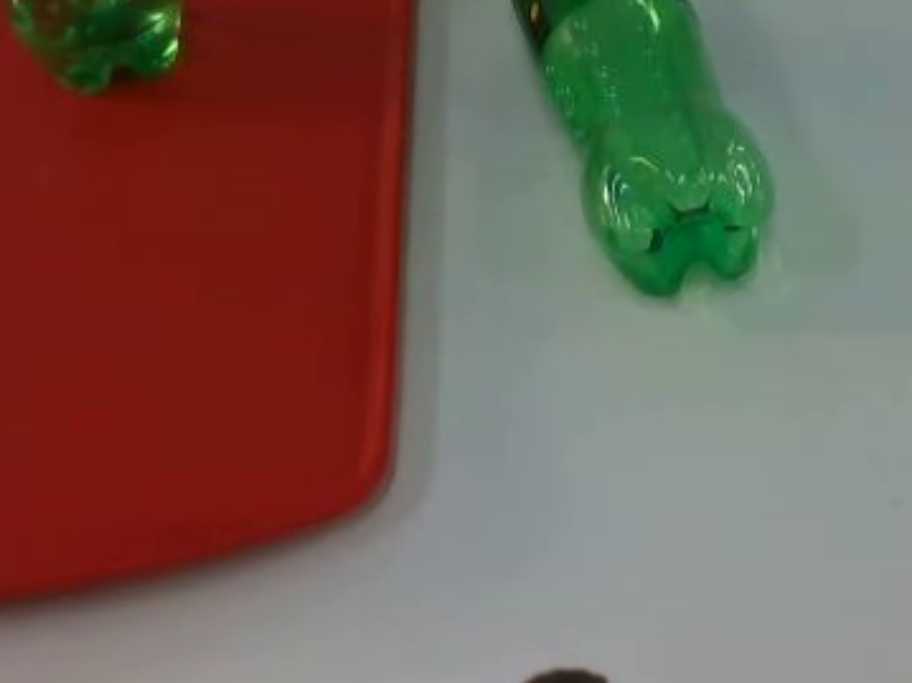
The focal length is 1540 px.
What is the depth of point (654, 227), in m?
0.487
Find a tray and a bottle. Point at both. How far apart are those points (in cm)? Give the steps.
Tray: pixel (138, 283), depth ≈ 52.9 cm
Bottle: pixel (674, 181), depth ≈ 48.5 cm
Offset across the image ≈ 18.5 cm
Depth offset = 52.9 - 48.5 = 4.4 cm
Total distance = √(offset across the image² + depth offset²) = √(18.5² + 4.4²) = 19.0 cm
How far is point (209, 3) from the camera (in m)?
0.629
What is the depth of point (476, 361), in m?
0.502
